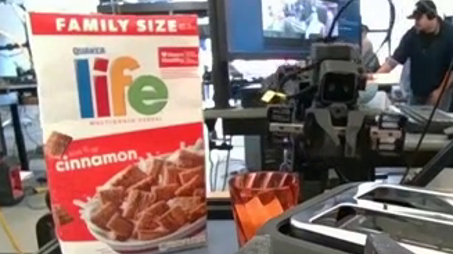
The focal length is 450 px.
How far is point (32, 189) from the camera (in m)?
3.875
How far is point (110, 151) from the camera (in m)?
0.564
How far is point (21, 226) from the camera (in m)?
3.133
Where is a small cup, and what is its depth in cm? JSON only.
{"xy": [265, 192], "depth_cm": 53.3}
